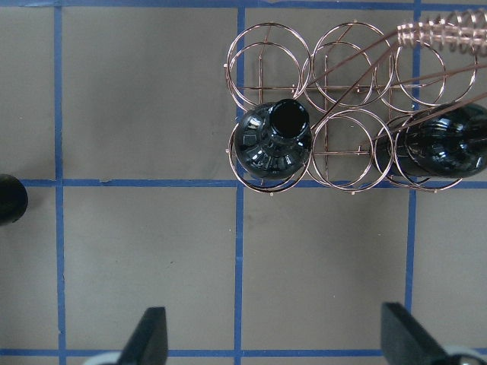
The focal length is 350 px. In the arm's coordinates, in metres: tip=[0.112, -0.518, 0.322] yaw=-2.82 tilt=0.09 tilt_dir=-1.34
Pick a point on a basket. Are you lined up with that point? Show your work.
Basket: pixel (343, 68)
Spot straight below the gripper: (253, 224)
Offset right in the image ≈ 0.124 m
Offset up in the image ≈ 0.211 m
Image right, in the arm's axes = (cos(yaw), sin(yaw)) = (cos(-2.82), sin(-2.82)) = (-0.949, -0.316)
Image up, in the arm's axes = (-sin(yaw), cos(yaw)) = (0.316, -0.949)
Move = offset right * image right + offset up * image up = 0.124 * (-0.949, -0.316) + 0.211 * (0.316, -0.949) = (-0.051, -0.239) m
Goal = tip + move = (0.112, -0.518) + (-0.051, -0.239) = (0.061, -0.757) m
Length of the move = sqrt((-0.051)^2 + (-0.239)^2) = 0.244 m
Lined up (within 0.02 m)? 0.244 >= 0.02, so no
